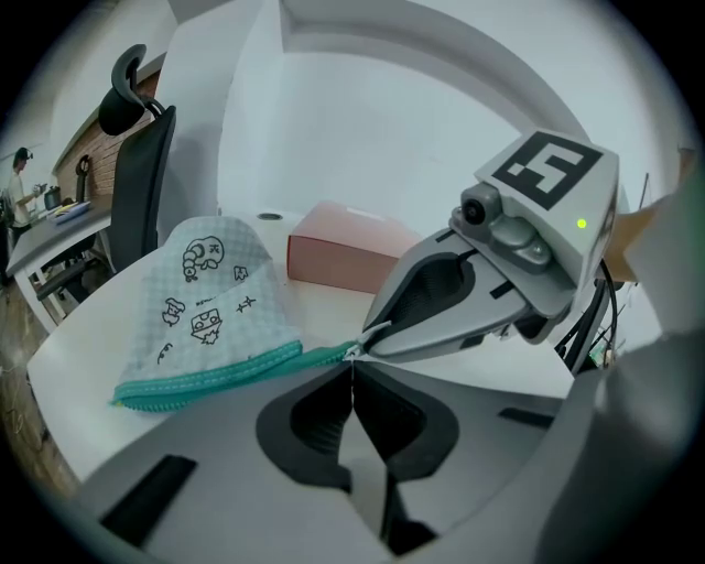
pixel column 261, row 322 z distance from camera: 11.3 cm
pixel column 275, row 219 z distance from camera: 39.8 cm
pixel column 227, row 241 z distance from camera: 13.5 cm
pixel column 392, row 353 z distance from camera: 9.3 cm
pixel column 221, row 291 z distance from camera: 13.2 cm
pixel column 326, row 240 z distance from camera: 17.7 cm
pixel column 421, row 262 z-depth: 12.1 cm
est. distance pixel column 227, row 241 to pixel column 275, row 219: 30.1 cm
